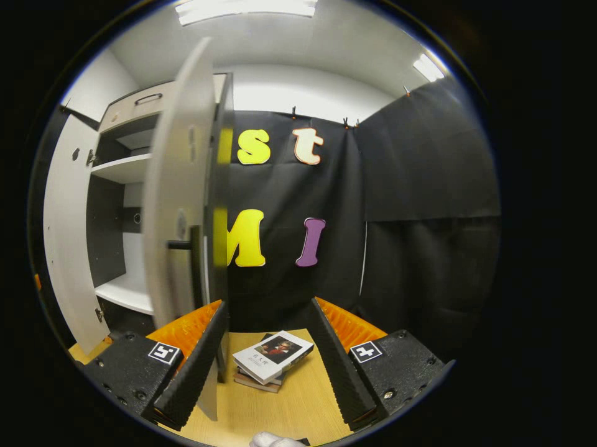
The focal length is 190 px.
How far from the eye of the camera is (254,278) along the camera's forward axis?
900mm

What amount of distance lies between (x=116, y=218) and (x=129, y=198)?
11.8cm

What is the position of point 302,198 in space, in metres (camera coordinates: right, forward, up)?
(0.023, 0.962, 0.146)

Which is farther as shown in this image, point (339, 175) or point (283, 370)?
point (339, 175)

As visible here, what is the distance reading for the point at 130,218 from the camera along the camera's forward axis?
0.576m

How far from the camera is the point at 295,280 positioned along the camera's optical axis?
3.176ft

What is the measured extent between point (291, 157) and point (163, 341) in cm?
99.7

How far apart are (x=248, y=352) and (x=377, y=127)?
1.333 m

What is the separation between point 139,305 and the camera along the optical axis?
1.173 ft

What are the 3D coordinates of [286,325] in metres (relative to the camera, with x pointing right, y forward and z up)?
(-0.046, 0.970, -0.683)

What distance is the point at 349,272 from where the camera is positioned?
3.423 feet

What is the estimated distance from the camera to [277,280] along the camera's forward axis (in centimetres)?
93.9

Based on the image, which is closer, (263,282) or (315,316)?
(315,316)

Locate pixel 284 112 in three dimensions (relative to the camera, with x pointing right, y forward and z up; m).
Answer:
(-0.040, 0.933, 0.772)

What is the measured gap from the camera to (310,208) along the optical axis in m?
0.975

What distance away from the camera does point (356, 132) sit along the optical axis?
1028 millimetres

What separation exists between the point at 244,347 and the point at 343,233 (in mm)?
817

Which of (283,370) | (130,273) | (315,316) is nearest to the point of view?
(315,316)

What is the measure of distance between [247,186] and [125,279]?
2.531 feet

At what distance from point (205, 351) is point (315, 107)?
4.428 feet

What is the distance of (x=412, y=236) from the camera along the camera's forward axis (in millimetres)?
769

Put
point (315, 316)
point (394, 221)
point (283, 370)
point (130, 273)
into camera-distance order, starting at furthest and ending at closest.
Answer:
point (394, 221) → point (130, 273) → point (283, 370) → point (315, 316)

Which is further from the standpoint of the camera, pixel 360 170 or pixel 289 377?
pixel 360 170
